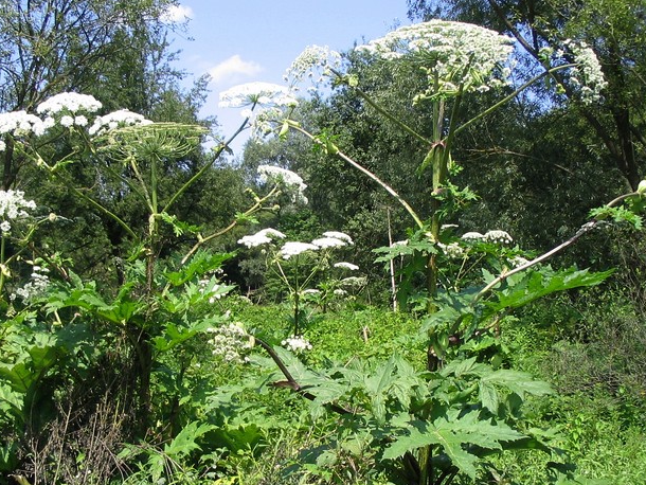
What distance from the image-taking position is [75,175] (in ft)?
63.2

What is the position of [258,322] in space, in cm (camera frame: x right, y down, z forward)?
(-102, 127, 1084)

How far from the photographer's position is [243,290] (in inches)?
1237

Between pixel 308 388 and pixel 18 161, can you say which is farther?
pixel 18 161

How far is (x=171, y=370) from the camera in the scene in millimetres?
4097

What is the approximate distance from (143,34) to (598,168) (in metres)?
8.20

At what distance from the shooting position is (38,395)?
13.1 ft

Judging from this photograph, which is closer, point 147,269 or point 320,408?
point 320,408

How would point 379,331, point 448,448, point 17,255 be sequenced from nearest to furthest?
point 448,448 < point 17,255 < point 379,331

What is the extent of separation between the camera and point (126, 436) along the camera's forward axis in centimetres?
400

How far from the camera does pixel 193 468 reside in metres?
3.97

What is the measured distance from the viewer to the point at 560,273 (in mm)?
2960

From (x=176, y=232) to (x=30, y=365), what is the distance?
45.3 inches

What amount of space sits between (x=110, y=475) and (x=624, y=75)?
912 cm

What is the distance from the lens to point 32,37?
10.2 meters

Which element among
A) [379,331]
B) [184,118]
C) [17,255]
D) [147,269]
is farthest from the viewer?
[184,118]

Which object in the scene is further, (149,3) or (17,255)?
(149,3)

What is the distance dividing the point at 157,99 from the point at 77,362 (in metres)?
16.5

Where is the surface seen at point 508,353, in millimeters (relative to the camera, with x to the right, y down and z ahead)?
(1700, 1015, 6311)

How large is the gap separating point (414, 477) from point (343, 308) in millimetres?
8628

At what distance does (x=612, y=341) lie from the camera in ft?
23.4

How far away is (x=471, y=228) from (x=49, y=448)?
11638 millimetres

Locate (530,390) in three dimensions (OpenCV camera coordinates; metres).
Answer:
(0.85, 0.61, 2.84)
